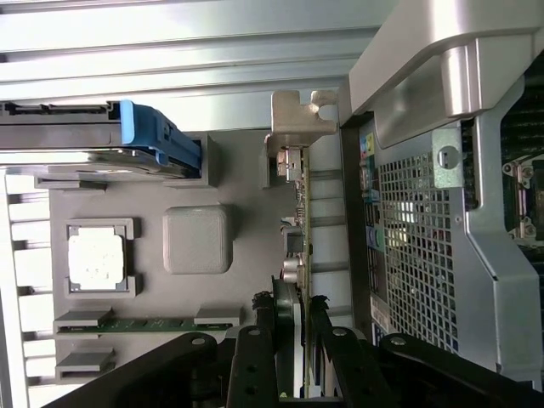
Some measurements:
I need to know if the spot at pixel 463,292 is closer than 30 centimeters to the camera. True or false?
true
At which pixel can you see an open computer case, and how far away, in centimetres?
416,246, 18.3 centimeters
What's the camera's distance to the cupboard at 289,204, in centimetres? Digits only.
cupboard not visible
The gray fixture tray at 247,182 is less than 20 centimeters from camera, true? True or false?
false
